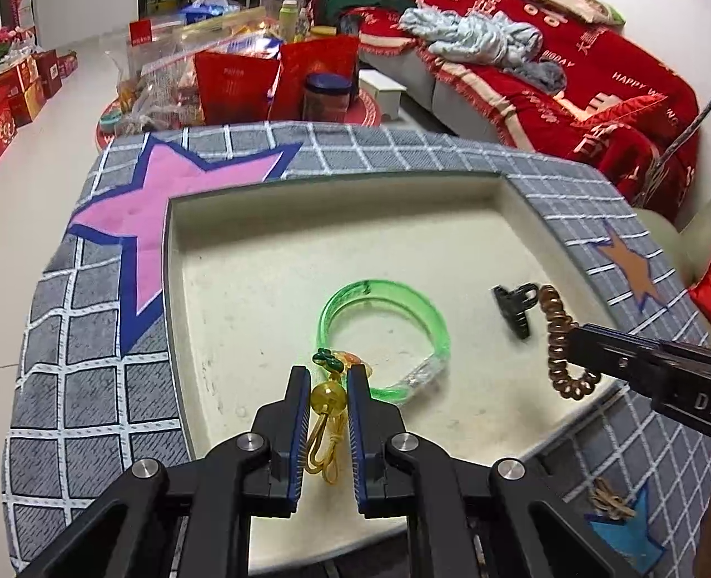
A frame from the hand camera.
Q: What's the range from the camera to pixel <114, 99>?
A: The distance from the camera to pixel <114, 99> is 1433 mm.
Q: How much distance separates the camera from pixel <184, 38>?
A: In camera coordinates, pixel <184, 38> has a depth of 647 mm.
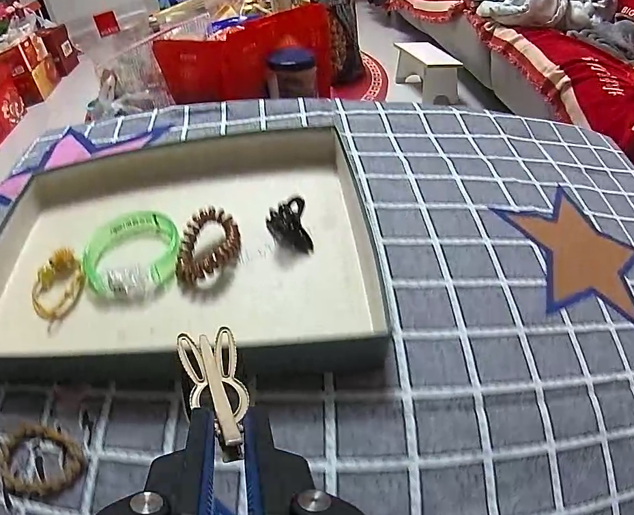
Q: What's the range from the camera to pixel <314, 9>?
A: The distance from the camera to pixel <314, 9> is 718 mm.
Q: How much distance separates the camera from pixel <554, 301>?
A: In camera coordinates, pixel <554, 301> has a depth of 266 mm.
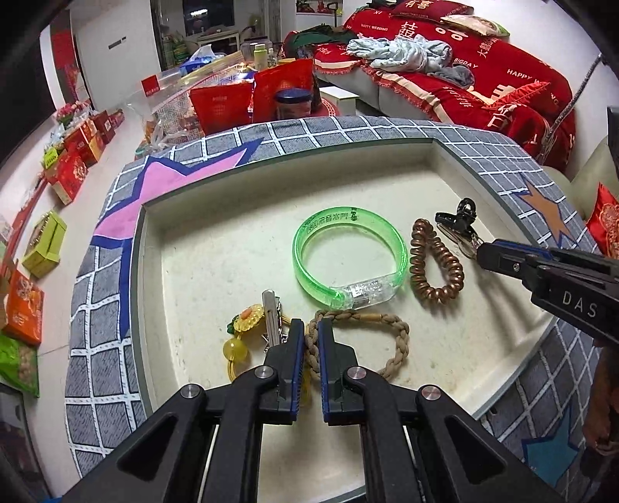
Q: What's the range from the camera to pixel <436, 298>?
A: The distance from the camera to pixel <436, 298> is 135 mm.
Q: How much distance separates the camera from pixel <413, 379>?
A: In camera coordinates, pixel <413, 379> has a depth of 118 mm.
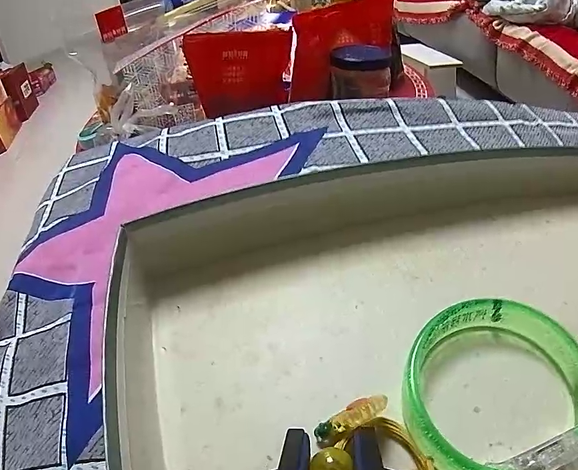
Q: What's the range from the camera to pixel <503, 370>?
A: The distance from the camera to pixel <503, 370> is 136 mm.
Q: How much distance separates the camera from pixel <85, 391>?
A: In camera coordinates, pixel <85, 391> has a depth of 151 mm.
